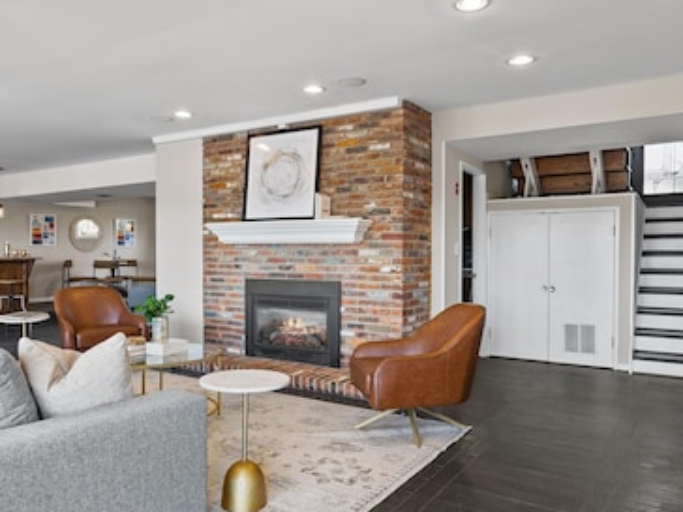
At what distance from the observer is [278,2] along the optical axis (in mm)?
2883

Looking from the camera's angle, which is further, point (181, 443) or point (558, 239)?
point (558, 239)

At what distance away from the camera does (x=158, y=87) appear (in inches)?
171

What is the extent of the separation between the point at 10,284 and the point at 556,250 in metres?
8.24

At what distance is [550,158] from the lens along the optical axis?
7.46 m

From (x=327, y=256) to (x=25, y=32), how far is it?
2930mm

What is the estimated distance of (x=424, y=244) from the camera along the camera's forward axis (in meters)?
5.12

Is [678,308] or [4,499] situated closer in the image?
[4,499]

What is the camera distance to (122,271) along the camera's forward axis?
1214 centimetres

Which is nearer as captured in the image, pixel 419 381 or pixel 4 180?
pixel 419 381

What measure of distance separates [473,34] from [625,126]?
197cm

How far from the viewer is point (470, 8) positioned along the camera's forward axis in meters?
2.99

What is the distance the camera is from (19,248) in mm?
10361

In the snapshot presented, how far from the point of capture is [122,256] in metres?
12.3

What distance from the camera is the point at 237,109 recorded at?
5023 millimetres

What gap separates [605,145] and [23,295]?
879 cm

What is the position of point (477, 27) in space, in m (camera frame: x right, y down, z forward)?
(0.78, -1.32, 3.24)

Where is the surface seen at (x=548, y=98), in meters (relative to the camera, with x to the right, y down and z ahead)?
(1.69, -1.30, 4.65)

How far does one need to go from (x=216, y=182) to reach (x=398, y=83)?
93.5 inches

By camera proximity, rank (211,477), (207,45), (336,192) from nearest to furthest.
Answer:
(211,477)
(207,45)
(336,192)

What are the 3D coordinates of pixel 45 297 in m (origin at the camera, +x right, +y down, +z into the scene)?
(-5.99, 0.83, 10.94)

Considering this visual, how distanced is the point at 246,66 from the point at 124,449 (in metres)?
2.76

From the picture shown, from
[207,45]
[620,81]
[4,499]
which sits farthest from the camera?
[620,81]
